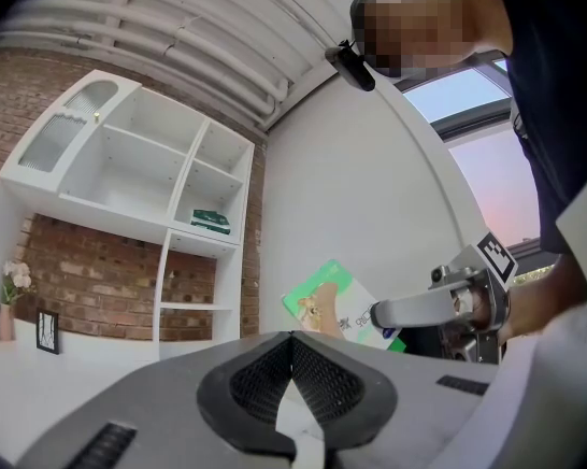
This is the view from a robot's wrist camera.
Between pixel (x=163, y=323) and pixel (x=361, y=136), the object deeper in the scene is pixel (x=361, y=136).
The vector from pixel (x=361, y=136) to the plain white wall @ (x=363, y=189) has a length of 36.5 cm.
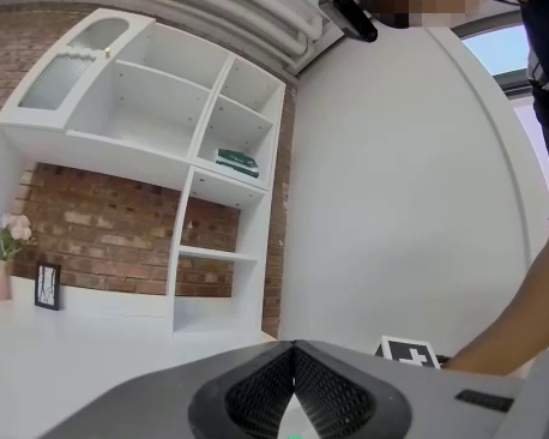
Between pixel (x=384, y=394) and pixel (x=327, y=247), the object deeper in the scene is pixel (x=327, y=247).
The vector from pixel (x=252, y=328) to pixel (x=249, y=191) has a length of 50.4 cm.
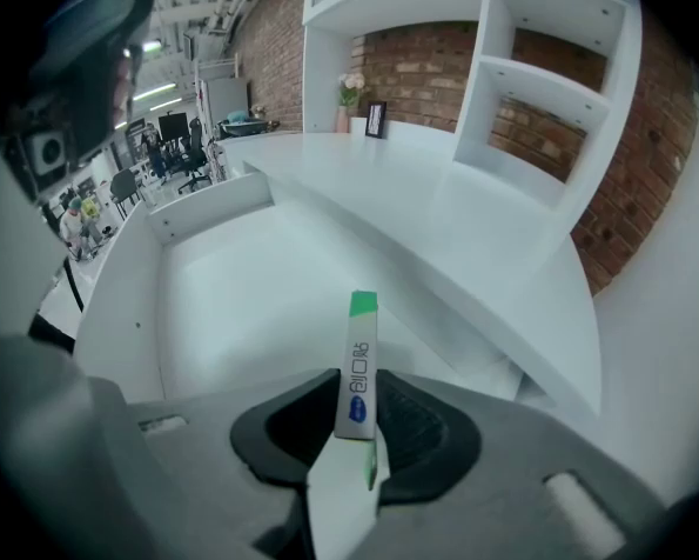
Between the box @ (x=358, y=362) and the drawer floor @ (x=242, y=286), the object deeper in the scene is the drawer floor.
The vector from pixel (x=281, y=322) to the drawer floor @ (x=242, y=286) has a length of 8.5 cm.
